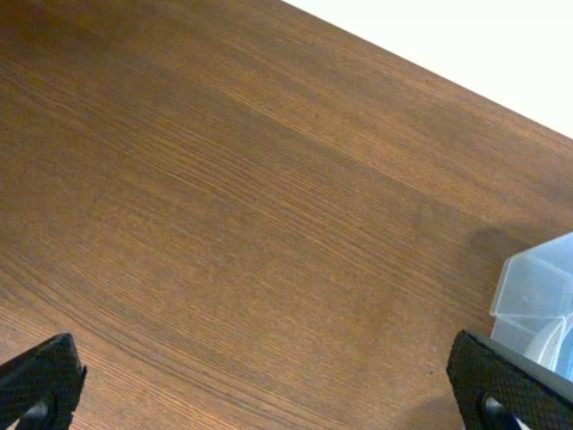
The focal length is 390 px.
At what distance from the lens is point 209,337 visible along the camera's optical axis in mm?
348

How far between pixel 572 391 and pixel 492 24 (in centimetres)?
41.6

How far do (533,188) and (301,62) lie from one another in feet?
0.962

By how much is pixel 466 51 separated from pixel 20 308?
1.672 feet

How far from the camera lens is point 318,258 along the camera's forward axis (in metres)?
0.382

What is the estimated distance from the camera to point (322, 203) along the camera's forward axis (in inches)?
15.68

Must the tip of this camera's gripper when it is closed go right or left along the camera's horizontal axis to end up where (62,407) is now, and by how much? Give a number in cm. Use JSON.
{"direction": "left", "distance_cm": 4.6}

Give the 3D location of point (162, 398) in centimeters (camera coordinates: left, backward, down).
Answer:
(10.7, -32.8, 15.8)

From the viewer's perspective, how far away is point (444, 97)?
455 millimetres

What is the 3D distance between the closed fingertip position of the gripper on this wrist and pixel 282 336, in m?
0.273

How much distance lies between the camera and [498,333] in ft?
1.205

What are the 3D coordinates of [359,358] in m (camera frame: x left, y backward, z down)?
(-0.068, -0.361, 0.133)

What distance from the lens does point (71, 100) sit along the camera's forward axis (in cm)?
39.1

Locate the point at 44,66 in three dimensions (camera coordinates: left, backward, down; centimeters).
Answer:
(25.7, -39.7, -15.8)

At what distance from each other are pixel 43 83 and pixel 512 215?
0.517 metres

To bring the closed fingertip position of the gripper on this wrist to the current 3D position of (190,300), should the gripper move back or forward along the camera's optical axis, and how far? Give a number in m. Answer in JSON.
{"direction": "forward", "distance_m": 0.259}

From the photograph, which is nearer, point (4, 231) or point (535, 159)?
point (4, 231)

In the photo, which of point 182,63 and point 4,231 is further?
point 182,63

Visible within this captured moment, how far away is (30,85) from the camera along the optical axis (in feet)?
1.277

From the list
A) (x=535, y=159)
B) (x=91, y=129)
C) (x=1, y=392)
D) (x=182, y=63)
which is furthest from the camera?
(x=535, y=159)

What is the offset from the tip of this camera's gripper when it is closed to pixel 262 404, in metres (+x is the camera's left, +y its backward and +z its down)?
(0.017, -0.243, 0.132)

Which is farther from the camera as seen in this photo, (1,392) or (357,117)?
(357,117)

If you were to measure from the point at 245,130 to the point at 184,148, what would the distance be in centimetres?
6.6

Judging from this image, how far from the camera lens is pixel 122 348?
33.4 cm

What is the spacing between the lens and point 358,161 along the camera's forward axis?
0.417 m

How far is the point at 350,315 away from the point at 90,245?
254mm

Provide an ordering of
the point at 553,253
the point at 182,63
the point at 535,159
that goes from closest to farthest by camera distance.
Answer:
the point at 553,253 < the point at 182,63 < the point at 535,159
